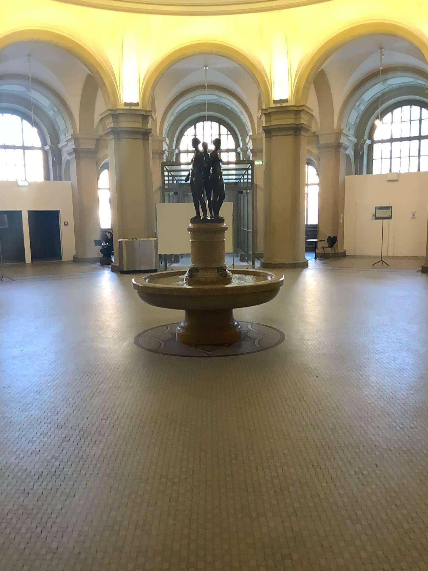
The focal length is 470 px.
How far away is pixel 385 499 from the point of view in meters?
2.59

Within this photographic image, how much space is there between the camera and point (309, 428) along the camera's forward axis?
3.47 m

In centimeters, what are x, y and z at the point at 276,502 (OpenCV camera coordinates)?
(35, 121, 258)

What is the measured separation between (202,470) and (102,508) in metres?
0.64

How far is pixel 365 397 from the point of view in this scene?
4012 mm

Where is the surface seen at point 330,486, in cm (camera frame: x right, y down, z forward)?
(67, 119, 272)

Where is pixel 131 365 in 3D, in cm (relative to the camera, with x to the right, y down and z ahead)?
(-86, 91, 498)

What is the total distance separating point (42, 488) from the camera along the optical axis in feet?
9.06

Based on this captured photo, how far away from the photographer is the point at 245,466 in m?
2.95

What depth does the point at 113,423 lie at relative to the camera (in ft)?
11.8

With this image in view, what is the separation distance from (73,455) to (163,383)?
1.41m

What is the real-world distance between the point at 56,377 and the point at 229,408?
1844 mm

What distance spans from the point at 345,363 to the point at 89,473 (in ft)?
9.44

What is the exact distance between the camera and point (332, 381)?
14.4ft

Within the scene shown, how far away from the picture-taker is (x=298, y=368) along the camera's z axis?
480cm

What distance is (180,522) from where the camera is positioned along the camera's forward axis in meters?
2.43
